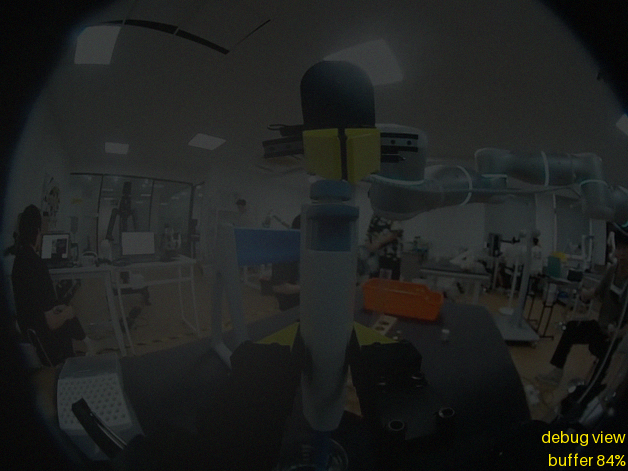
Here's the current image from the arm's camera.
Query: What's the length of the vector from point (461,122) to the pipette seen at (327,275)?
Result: 3.12 m
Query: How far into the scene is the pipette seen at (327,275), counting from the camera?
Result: 0.09 m
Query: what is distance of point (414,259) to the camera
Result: 3.73 m
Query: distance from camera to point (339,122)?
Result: 0.16 m
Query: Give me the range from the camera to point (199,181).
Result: 4.78 m
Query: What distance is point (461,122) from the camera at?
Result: 1.98 m
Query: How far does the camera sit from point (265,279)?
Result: 3.17 m
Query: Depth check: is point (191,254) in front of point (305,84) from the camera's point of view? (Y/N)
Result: N
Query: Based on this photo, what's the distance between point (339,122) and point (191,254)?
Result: 6.17 m
